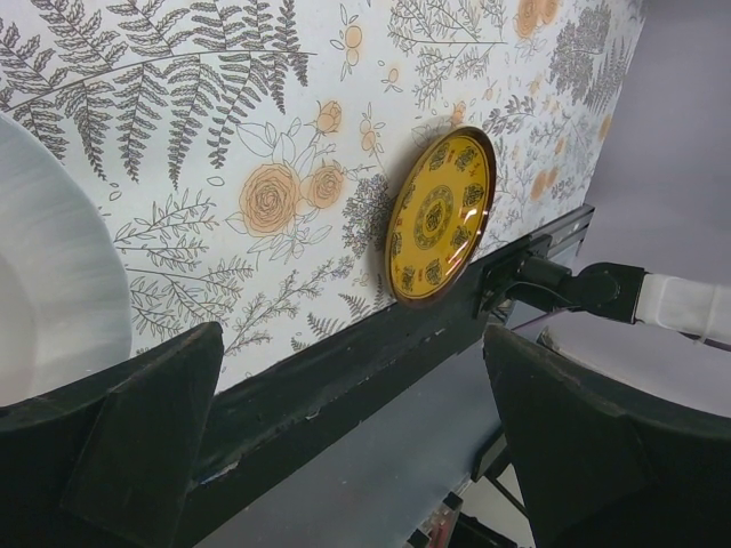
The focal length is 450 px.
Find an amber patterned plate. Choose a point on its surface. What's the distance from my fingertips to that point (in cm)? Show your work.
Where the fingertips would meet: pixel (352, 332), depth ≈ 14.9 cm
Amber patterned plate: pixel (448, 193), depth ≈ 37.3 cm
Forward = object depth - fingertip depth = 37.3 - 14.9 = 22.4 cm
Right of the fingertips ≈ 7.8 cm
Down from the fingertips ≈ -8.8 cm
Distance = √(forward² + right² + down²) = √(22.4² + 7.8² + (-8.8)²) = 25.3 cm
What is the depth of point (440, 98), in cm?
32.1
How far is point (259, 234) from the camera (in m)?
0.244
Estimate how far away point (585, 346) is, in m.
0.848
